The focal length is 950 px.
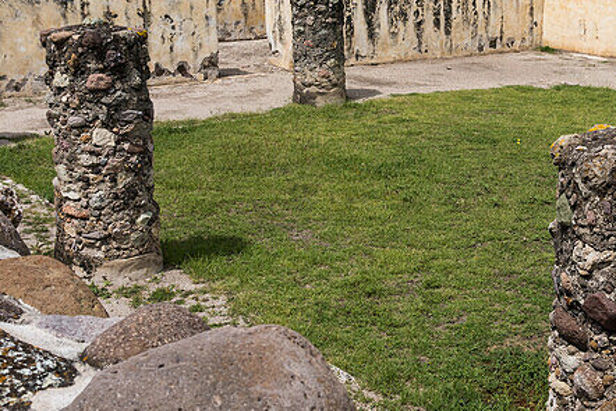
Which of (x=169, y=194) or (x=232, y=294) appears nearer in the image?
(x=232, y=294)

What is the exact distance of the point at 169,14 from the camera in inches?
677

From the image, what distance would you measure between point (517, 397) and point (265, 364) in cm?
243

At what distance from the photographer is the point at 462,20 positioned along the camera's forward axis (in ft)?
64.0

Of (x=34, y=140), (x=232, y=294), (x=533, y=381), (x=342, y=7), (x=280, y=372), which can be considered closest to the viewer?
(x=280, y=372)

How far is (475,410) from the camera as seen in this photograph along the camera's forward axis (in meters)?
5.79

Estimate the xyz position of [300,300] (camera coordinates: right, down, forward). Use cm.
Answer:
(-4, 74, 762)

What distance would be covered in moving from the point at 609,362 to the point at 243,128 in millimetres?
9891

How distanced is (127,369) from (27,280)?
6.82ft

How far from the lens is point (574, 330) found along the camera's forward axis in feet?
13.8

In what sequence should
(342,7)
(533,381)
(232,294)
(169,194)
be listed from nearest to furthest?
(533,381) < (232,294) < (169,194) < (342,7)

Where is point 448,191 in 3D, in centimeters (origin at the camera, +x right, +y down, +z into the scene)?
(152, -15, 1025)

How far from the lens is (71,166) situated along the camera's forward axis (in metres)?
8.64

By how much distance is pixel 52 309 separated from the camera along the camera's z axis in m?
5.71

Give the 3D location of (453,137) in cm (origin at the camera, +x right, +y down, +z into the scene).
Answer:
(194, -91, 1254)

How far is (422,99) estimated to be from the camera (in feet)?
49.9

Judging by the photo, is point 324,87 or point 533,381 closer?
point 533,381

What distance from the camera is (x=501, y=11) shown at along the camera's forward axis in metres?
19.9

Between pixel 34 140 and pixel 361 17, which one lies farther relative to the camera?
pixel 361 17

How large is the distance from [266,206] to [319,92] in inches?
208

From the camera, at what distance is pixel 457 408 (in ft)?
19.1

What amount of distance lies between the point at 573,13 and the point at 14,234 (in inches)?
609

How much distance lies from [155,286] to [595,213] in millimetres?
4989
